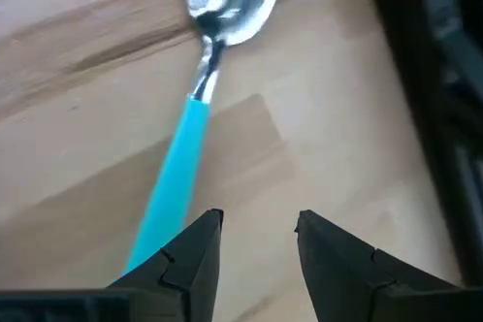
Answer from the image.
Query: State whether the blue-handled spoon located at (181, 145) appears left or right of the gripper. Format: JSON
Result: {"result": "left"}
Query: What vertical jog, in the end effector's frame, puts the fingertips in line with the blue-handled spoon located at (181, 145), in cm? Format: JSON Count up as positive.
Result: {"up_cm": 1.9}
Query: I need the approach-axis distance from the fingertips to the blue-handled spoon located at (181, 145). (Unit: cm) Format: JSON
Result: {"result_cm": 3.5}
